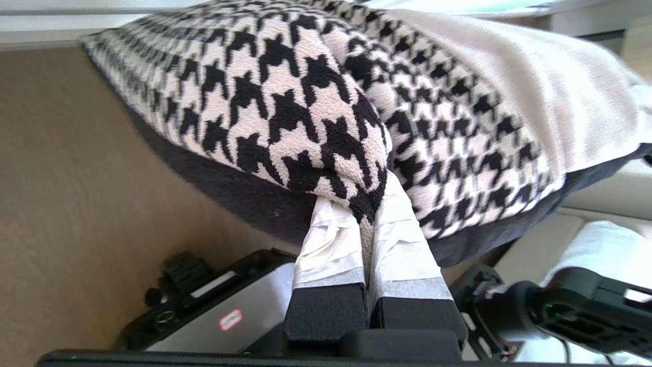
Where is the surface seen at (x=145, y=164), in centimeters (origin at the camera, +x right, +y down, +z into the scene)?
(-34.0, -3.9, 60.4)

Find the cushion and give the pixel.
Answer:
(285, 92)

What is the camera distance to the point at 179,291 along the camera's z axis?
0.584m

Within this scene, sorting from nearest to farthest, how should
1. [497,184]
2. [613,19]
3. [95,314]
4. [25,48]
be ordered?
[497,184]
[25,48]
[95,314]
[613,19]

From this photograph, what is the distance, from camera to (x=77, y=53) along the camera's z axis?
518 millimetres

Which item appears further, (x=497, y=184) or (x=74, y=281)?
(x=74, y=281)

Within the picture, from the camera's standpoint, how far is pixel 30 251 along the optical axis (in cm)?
50.0

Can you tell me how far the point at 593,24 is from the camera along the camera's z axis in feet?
4.687

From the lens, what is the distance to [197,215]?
26.86 inches

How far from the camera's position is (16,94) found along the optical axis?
1.554 ft

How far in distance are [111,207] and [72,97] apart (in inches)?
7.46

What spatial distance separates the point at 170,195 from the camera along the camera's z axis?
64.0 centimetres

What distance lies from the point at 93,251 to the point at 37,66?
0.300 m

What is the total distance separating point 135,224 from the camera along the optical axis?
601mm

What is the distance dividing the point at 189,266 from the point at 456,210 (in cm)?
59.3

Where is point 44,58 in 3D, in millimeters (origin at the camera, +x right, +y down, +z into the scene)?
(-431, -190, 490)

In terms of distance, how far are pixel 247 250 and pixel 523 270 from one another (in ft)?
4.683

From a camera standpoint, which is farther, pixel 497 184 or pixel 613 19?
pixel 613 19
